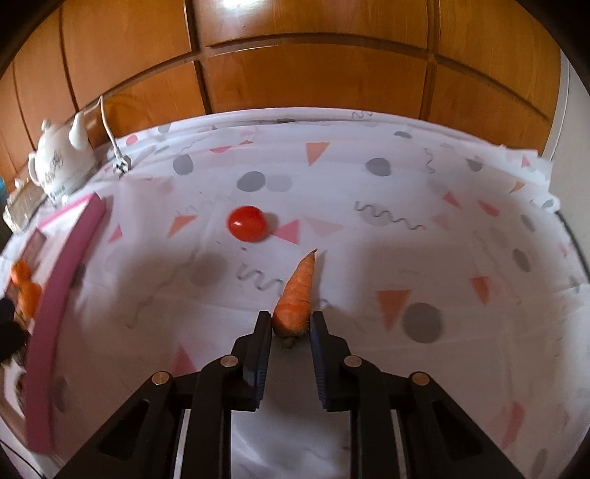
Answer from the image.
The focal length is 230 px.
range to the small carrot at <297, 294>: 0.123 metres
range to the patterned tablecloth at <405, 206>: 0.190 metres
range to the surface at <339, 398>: 0.064 metres
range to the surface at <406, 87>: 0.253 metres
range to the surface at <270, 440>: 0.087 metres
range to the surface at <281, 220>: 0.187 metres
